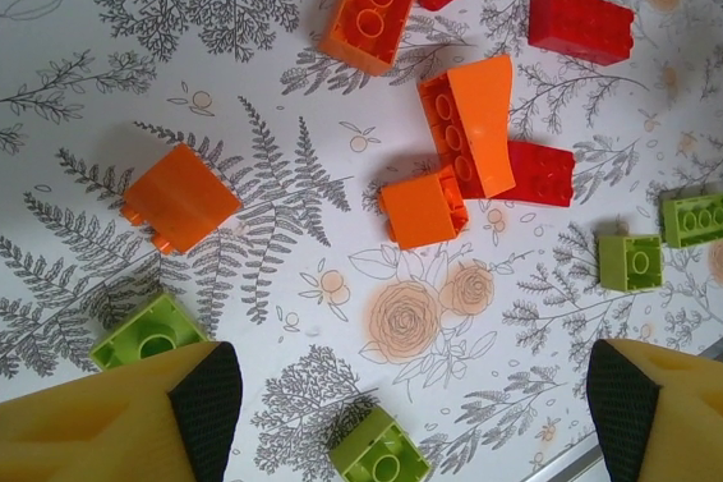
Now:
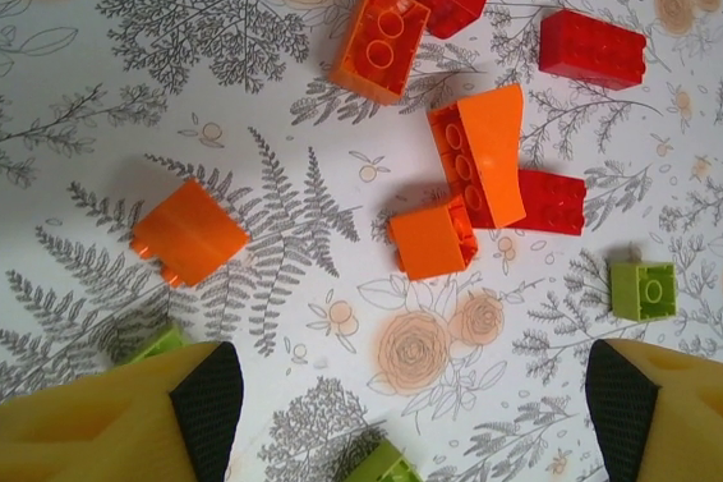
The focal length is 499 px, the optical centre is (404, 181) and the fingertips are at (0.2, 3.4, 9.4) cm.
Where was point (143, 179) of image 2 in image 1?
[133, 147]
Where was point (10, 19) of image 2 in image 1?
out of view
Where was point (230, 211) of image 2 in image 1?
[221, 180]
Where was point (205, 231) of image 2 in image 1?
[195, 199]
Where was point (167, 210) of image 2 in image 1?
[157, 178]
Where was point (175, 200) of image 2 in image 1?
[165, 167]
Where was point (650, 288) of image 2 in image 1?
[637, 259]
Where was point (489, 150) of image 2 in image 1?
[479, 119]
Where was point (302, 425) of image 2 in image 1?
[294, 392]
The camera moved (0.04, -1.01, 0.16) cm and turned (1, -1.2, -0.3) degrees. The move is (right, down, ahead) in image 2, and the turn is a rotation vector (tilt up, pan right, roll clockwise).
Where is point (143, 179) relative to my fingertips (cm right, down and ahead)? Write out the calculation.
Same point in image 1: (133, 147)
Lens distortion: small
Corrected for the turn = (133, 147) rotated by (-1, 1.2, 0.3) degrees = (147, 155)
Disparity in y = 155 - 179 = -24 px
Pixels from centre = 155 - 181 = -26 px
Depth = (focal length · move down - pixels from centre · move ahead) / disparity = (499 · (-1.01) - (-26) · 0.16) / (-24) = (-503.99 - (-4.16)) / (-24) = -499.83 / (-24) = 20.8 cm
Right of the camera = (x - centre x) · depth / focal length = (143 - 404) · 20.8 / 499 = -10.9 cm
Down from the camera = (y - centre y) · depth / focal length = (179 - 181) · 20.8 / 499 = -0.1 cm
From the fingertips = (right, down, depth) - fingertips = (-10.9, -0.1, 20.8) - (0.2, 3.4, 9.4) = (-11.1, -3.5, 11.4) cm
Between the fingers? no
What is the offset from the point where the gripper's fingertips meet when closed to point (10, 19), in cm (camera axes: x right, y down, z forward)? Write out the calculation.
Same point in image 1: out of view, so can't triangulate
Depth by eye ≈ 18.7 cm
Right of the camera = (x - centre x) · depth / focal length = (10 - 404) · 18.7 / 499 = -14.8 cm
Down from the camera = (y - centre y) · depth / focal length = (19 - 181) · 18.7 / 499 = -6.1 cm
From the fingertips = (right, down, depth) - fingertips = (-14.8, -6.1, 18.7) - (0.2, 3.4, 9.4) = (-15.0, -9.5, 9.3) cm
Between the fingers? no
